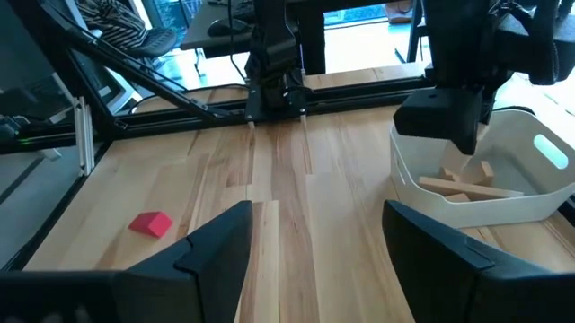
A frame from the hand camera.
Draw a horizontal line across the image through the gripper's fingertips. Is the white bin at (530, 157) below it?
No
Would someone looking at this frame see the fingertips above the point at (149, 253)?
Yes
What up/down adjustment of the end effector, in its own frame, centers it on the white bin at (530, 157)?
Down by 3.0 inches
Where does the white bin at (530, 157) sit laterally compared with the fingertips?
Right by 12.4 inches
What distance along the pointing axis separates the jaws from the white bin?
10.9 inches
